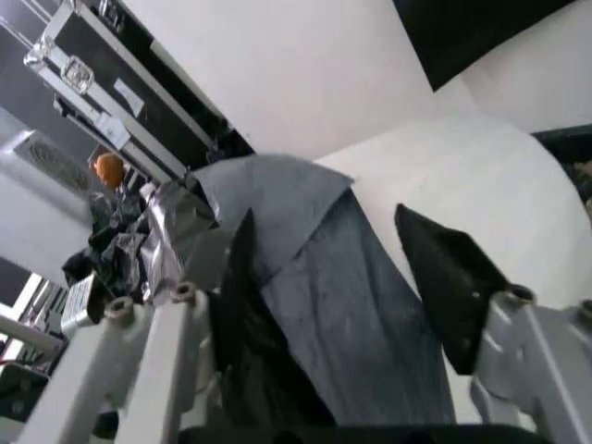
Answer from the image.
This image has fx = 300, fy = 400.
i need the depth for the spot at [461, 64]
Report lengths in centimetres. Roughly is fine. 39 centimetres.
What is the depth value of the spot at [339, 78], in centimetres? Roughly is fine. It's roughly 57 centimetres from the lens.
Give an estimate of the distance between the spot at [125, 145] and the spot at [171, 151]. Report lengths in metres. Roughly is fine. Roughly 0.18 metres in a straight line.
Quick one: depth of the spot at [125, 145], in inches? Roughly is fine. 48 inches from the camera.
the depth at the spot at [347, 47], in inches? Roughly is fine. 20 inches or so.
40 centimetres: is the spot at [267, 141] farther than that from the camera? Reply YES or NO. YES
